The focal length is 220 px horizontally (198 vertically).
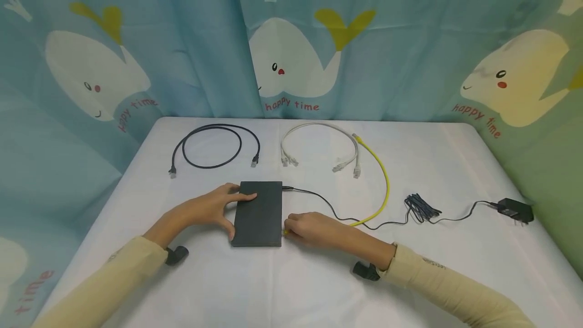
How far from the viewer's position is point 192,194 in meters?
0.517

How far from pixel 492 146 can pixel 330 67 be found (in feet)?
1.725

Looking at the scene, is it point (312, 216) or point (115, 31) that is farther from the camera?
point (115, 31)

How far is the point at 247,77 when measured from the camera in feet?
1.747

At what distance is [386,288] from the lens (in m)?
0.396

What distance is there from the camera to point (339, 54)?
487 millimetres

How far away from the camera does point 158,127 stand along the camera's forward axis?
0.647 metres

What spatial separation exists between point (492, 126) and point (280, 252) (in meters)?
0.691

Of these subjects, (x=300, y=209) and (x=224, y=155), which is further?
(x=224, y=155)

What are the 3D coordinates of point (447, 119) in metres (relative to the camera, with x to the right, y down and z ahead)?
(0.499, -0.157, 0.691)

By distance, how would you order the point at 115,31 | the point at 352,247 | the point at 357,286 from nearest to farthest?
the point at 352,247 < the point at 357,286 < the point at 115,31

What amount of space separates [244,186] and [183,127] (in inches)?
12.44

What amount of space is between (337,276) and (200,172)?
16.02 inches

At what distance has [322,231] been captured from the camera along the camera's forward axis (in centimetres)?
37.2

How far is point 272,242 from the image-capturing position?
0.445 metres

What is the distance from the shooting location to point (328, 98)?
23.82 inches

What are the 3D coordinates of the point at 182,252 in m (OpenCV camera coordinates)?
(-0.207, 0.187, 0.405)

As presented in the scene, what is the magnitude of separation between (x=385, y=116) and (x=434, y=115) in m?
0.158

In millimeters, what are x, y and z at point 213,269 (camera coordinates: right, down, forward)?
(-150, 225, 411)

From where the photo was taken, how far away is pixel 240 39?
1.464 feet

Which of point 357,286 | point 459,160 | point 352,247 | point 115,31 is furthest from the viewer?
point 459,160

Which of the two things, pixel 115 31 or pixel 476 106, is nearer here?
pixel 115 31

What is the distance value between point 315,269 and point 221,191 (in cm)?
25.4
